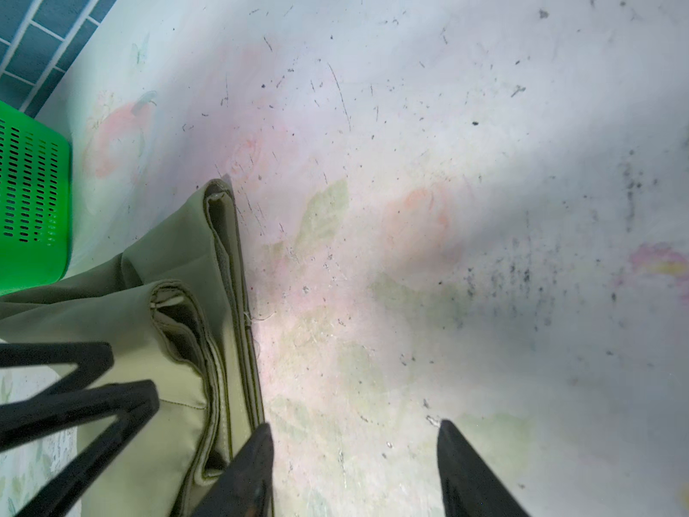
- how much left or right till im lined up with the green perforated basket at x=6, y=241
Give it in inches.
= 14.7 to the left
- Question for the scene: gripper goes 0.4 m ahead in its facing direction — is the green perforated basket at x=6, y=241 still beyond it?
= no
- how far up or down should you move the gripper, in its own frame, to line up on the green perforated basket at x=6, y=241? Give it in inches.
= 1.2 down
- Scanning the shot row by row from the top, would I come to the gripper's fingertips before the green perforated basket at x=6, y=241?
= no
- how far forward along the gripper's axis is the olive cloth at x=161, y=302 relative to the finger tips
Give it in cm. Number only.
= 9.9
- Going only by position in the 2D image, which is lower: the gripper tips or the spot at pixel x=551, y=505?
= the spot at pixel x=551, y=505
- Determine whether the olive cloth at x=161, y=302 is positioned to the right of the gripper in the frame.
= no
